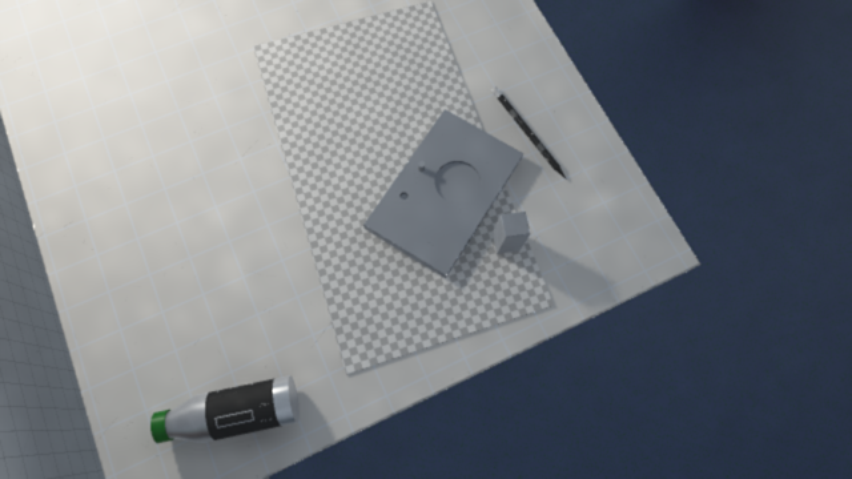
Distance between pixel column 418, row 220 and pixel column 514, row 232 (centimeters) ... 11.2
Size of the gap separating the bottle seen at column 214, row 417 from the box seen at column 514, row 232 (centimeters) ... 25.6
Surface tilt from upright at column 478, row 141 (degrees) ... 90
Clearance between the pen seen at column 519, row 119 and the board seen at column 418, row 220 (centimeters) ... 2.3
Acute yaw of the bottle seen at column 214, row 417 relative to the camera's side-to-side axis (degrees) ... 12
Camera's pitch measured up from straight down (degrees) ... 18
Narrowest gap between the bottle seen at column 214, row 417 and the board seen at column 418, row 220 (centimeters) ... 17.5
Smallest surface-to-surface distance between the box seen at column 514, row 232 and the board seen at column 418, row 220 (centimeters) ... 1.7
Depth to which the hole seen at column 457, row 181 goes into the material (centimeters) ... 0.5
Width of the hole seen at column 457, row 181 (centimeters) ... 5.3
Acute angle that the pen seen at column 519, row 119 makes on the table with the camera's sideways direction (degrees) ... 56
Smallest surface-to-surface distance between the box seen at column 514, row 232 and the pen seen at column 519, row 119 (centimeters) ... 8.9
